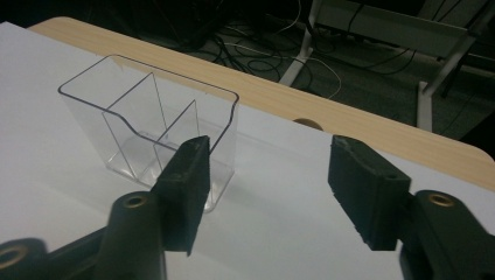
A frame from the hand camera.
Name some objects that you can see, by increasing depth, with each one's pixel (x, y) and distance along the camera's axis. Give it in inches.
- clear plastic organizer: [136, 114], 9.3 in
- black cable: [192, 51], 63.1 in
- black cable: [274, 54], 65.5 in
- black cable: [295, 46], 68.9 in

